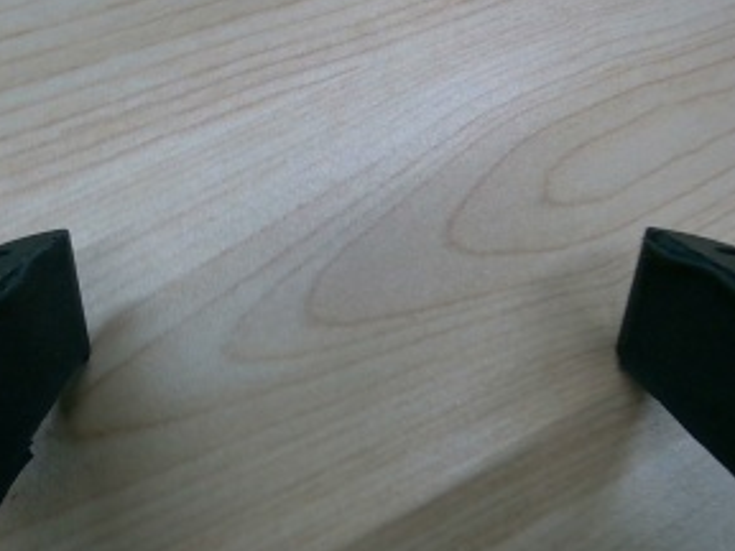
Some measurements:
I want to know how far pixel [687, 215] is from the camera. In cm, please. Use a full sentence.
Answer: From the viewpoint of this photo, pixel [687, 215] is 11.9 cm away.
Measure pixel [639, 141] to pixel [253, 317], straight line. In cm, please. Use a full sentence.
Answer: Pixel [639, 141] and pixel [253, 317] sit about 9.0 cm from each other.
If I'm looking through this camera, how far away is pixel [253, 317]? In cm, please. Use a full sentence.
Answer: The range from the camera to pixel [253, 317] is 10.4 cm.
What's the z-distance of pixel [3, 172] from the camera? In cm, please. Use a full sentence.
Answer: The range from the camera to pixel [3, 172] is 11.0 cm.
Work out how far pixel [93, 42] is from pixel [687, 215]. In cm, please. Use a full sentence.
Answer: Pixel [687, 215] lies at a distance from pixel [93, 42] of about 13.6 cm.
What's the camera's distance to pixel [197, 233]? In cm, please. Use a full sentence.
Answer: In camera coordinates, pixel [197, 233] has a depth of 10.9 cm.
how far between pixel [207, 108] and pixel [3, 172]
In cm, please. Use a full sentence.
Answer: The actual distance between pixel [207, 108] and pixel [3, 172] is close to 4.5 cm.
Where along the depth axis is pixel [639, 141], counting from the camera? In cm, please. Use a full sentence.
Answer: From where the picture was taken, pixel [639, 141] is about 12.4 cm away.
